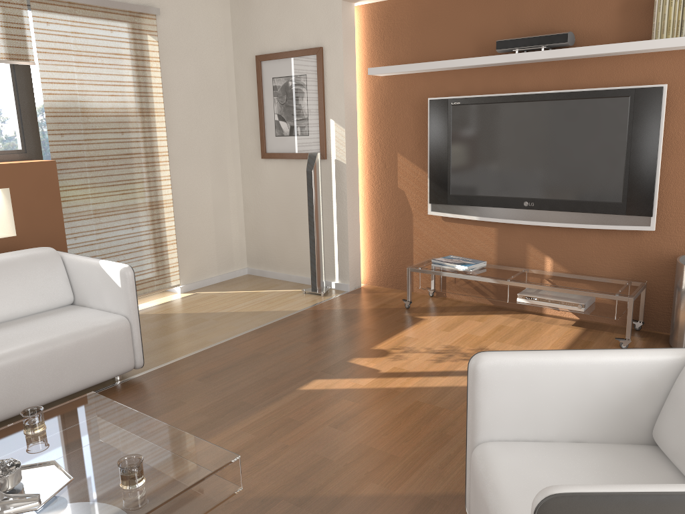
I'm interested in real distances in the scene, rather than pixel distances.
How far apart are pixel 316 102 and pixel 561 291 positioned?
2.45 metres

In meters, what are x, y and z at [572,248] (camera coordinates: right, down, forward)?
(1.59, -0.06, 4.10)

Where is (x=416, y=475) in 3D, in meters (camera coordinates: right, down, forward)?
(0.30, 0.87, 2.37)

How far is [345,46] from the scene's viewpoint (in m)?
4.64

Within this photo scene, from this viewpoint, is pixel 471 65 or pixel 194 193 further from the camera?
pixel 194 193

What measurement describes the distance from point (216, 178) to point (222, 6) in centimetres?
149

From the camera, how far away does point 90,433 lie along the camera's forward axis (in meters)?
2.17

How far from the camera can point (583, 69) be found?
12.6 ft

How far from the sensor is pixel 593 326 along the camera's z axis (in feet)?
13.2

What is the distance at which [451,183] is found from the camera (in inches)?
175

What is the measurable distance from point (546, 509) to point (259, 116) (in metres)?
4.58

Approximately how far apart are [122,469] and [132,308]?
1.59 metres

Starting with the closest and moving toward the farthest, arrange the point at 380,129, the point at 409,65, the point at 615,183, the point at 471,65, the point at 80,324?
1. the point at 80,324
2. the point at 615,183
3. the point at 471,65
4. the point at 409,65
5. the point at 380,129

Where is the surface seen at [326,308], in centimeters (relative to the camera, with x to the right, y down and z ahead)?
(-12, 40, 459)

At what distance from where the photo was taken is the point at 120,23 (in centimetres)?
441

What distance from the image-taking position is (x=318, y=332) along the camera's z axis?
4042 millimetres

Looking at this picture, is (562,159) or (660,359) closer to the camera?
(660,359)

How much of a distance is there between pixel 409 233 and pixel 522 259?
957 mm

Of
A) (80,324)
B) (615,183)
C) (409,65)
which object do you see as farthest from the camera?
(409,65)

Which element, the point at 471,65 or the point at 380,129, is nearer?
the point at 471,65

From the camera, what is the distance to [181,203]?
505 centimetres

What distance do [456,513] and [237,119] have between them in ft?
13.8

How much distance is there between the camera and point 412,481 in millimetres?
2330
